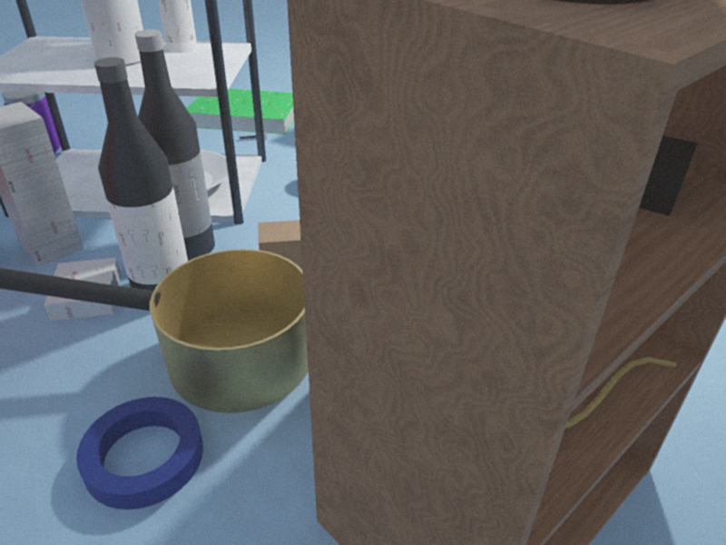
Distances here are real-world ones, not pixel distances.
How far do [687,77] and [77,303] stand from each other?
2.382 feet

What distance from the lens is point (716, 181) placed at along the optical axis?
0.428 metres

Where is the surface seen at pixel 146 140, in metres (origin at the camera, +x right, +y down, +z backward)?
(-0.239, -0.146, -0.670)

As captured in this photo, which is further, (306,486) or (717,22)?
(306,486)

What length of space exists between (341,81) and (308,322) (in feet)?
0.570

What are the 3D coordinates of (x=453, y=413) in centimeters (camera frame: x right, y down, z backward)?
(4.8, 7.4, -32.0)

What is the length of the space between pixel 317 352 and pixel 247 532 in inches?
9.01

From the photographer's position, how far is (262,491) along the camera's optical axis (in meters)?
0.570

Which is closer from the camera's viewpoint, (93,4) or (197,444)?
(197,444)

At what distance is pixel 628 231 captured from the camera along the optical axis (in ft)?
0.689

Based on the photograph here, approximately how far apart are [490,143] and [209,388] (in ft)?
1.552

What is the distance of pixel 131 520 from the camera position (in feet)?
1.786

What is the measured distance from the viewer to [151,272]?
0.742m

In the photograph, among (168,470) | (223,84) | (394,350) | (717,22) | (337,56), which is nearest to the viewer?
(717,22)

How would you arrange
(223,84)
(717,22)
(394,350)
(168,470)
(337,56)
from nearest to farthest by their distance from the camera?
(717,22) < (337,56) < (394,350) < (168,470) < (223,84)

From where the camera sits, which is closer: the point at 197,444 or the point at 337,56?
the point at 337,56

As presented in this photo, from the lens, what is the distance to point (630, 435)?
43.3 centimetres

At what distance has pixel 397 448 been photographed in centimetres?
38.1

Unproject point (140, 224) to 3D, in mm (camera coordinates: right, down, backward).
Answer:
(-257, -55, -700)

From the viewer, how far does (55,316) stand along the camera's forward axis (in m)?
0.751

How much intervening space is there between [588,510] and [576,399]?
13.37 inches

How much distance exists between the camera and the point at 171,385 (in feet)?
2.208

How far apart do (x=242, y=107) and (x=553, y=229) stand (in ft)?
3.595
